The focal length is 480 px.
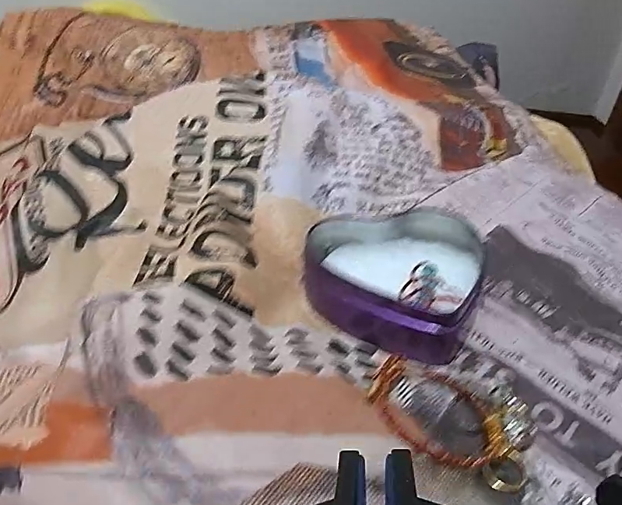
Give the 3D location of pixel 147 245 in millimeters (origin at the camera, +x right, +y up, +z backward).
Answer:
(-95, 7, -266)

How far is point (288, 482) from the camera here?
139mm

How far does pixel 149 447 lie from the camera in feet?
0.47

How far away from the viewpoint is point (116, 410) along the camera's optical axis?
0.15 m

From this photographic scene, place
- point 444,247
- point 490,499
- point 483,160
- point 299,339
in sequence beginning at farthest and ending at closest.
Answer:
point 483,160 > point 444,247 > point 299,339 > point 490,499

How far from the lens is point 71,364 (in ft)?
0.53

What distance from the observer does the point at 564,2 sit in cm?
151.9

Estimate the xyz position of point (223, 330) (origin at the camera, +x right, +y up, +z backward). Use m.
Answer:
(-0.039, -0.034, -0.210)

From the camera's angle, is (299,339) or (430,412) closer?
(430,412)

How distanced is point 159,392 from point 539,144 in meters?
0.47

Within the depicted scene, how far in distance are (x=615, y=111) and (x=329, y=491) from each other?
7.629 ft

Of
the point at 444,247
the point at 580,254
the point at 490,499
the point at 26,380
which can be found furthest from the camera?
the point at 580,254

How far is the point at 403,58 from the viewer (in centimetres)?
70.2

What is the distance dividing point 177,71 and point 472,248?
449mm

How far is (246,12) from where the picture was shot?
4.312ft

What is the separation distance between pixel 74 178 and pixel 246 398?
23.4 centimetres

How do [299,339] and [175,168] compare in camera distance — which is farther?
[175,168]

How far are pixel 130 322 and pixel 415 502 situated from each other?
140 mm

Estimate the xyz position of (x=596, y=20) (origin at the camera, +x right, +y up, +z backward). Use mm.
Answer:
(1135, 1059, -1598)

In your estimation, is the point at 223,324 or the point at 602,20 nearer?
the point at 223,324

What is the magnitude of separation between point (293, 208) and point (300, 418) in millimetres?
172

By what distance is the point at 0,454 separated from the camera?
130mm

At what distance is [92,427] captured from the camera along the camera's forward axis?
5.58 inches
